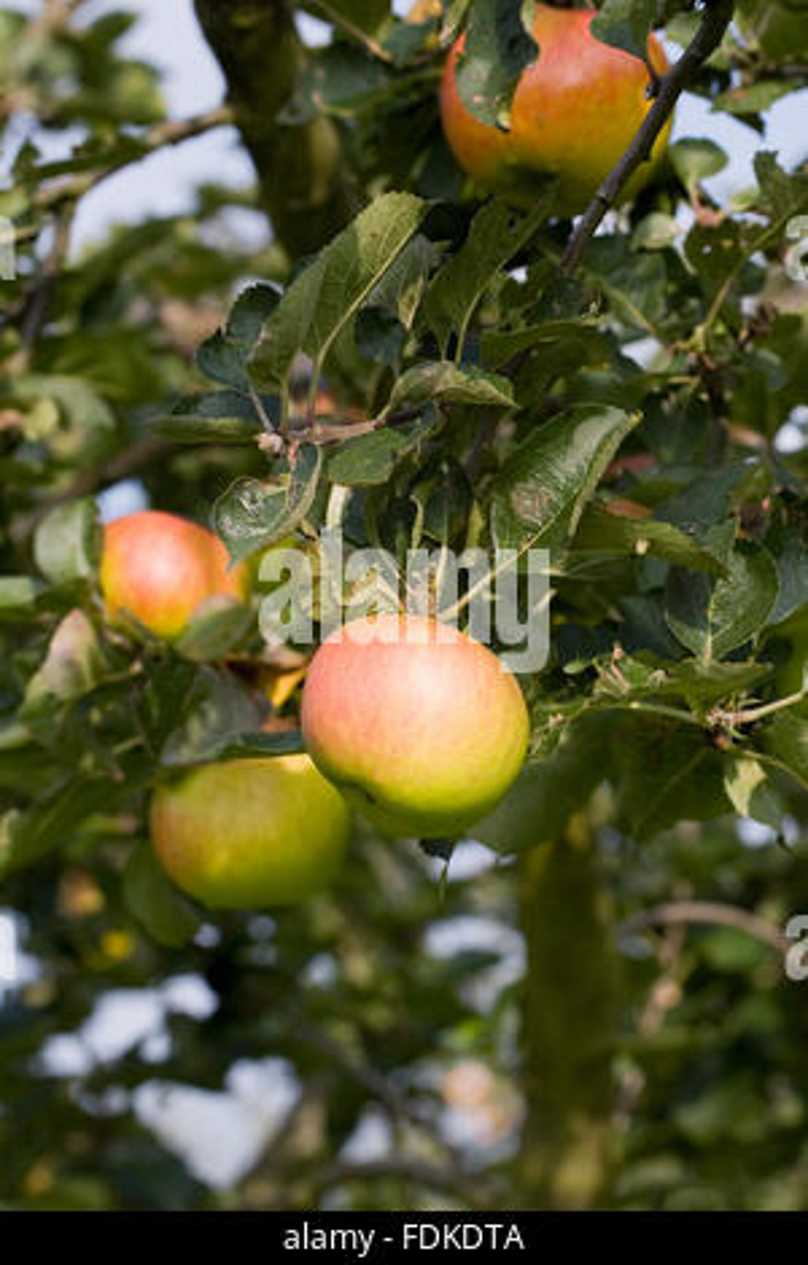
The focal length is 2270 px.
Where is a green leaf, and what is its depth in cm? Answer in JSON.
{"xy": [335, 286], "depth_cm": 78.3}
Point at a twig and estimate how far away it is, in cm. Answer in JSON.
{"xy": [136, 154], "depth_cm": 115.9}
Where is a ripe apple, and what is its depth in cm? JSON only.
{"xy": [413, 725], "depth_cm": 78.1}
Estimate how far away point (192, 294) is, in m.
1.73
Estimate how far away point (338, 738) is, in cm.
79.1
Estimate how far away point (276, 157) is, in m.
1.13
